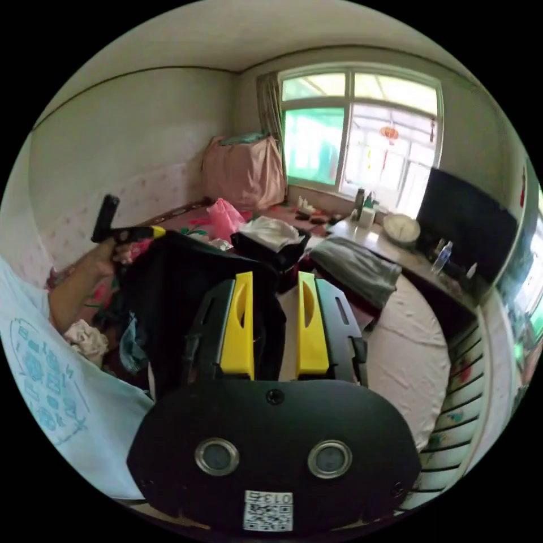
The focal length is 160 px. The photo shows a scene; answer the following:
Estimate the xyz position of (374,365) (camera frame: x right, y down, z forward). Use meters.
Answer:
(0.381, 0.339, 0.471)

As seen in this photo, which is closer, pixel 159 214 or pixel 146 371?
pixel 146 371

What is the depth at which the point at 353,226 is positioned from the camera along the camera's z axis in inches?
51.47

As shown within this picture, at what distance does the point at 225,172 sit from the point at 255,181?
486 mm

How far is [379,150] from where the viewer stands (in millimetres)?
1227

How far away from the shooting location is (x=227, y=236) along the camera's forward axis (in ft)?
3.71

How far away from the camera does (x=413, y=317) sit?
620 millimetres

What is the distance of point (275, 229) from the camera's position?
80.0 centimetres

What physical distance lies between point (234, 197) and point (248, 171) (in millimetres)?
401

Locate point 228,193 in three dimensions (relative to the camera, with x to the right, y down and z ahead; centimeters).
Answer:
(-60.8, -110.7, 195.1)

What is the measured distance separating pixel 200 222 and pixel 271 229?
4.174 ft

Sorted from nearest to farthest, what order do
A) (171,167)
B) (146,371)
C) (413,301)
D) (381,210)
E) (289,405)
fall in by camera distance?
(289,405) → (146,371) → (413,301) → (381,210) → (171,167)

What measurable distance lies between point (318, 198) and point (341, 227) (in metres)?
0.74

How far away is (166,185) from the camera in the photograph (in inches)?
72.02

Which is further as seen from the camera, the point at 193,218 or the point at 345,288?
the point at 193,218

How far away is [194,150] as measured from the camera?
5.920 ft

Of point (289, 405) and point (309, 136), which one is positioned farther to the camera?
point (309, 136)

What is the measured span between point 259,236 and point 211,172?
6.439ft

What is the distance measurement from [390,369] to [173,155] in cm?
306.6

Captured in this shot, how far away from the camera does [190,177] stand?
2013 mm

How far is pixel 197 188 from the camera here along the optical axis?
7.189ft

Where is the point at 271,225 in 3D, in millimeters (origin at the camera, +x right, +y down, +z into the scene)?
(-9, -262, 821)

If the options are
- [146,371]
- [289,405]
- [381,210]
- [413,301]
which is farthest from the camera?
[381,210]
